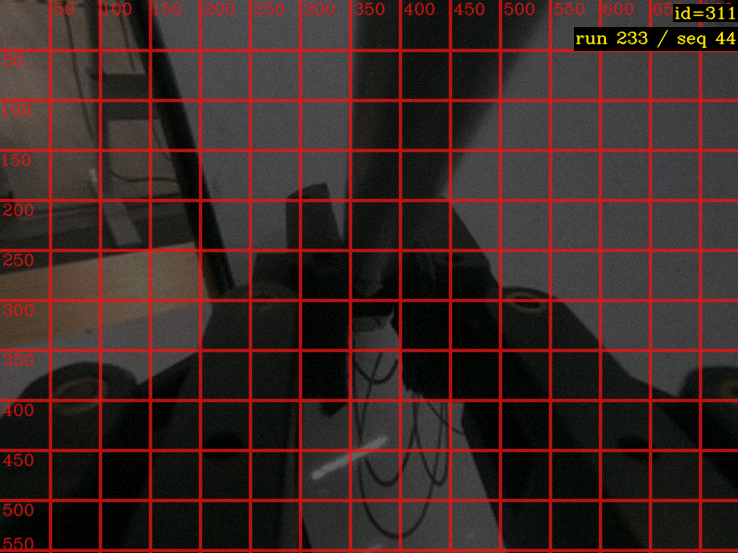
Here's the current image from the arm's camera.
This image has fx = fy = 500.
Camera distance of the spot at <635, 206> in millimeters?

214 mm

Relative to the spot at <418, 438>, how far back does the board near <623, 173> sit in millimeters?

90 mm

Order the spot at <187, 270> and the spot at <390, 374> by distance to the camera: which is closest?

the spot at <390, 374>

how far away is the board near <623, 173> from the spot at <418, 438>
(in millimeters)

154 mm

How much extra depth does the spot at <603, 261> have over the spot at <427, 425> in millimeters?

62 mm

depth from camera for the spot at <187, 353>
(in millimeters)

288 mm

